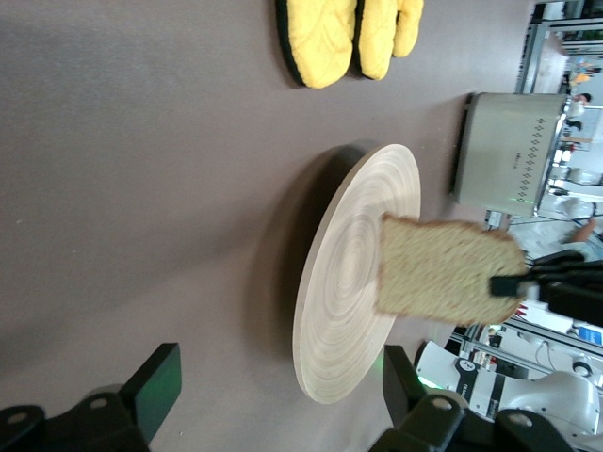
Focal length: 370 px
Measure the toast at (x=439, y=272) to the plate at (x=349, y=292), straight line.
0.110 meters
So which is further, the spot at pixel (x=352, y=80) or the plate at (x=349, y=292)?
The plate at (x=349, y=292)
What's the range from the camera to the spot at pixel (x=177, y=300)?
0.246 meters
